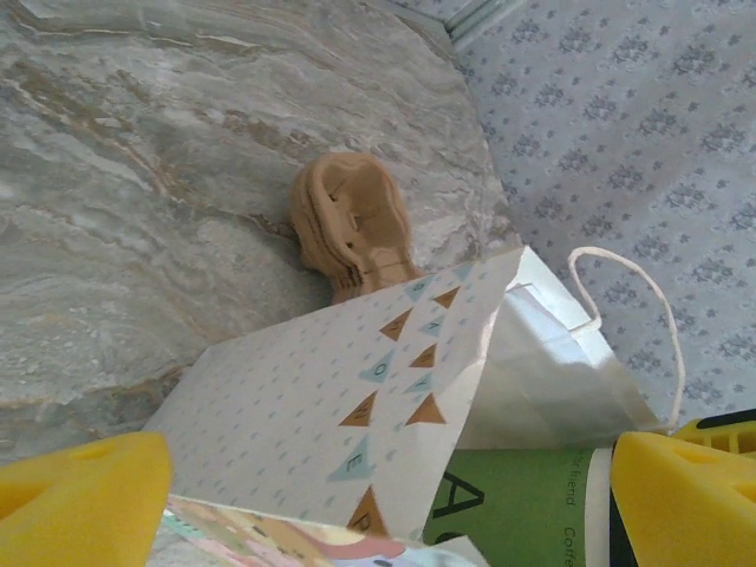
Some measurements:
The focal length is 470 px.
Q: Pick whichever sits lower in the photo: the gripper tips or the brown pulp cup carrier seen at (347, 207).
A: The gripper tips are lower in the photo.
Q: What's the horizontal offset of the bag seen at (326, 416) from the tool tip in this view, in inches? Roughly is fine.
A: For the bag seen at (326, 416): 1 in to the left.
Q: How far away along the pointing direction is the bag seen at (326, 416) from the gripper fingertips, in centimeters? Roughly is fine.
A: About 6 cm along the axis.
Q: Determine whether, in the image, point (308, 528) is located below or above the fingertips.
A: In the image, point (308, 528) is below the fingertips.
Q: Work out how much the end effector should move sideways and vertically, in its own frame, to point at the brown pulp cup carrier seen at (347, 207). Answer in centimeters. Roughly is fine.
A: The sideways and vertical offset from the gripper's axis to the brown pulp cup carrier seen at (347, 207) is 4 cm to the left and 6 cm down.
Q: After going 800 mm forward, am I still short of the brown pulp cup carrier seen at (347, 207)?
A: nope
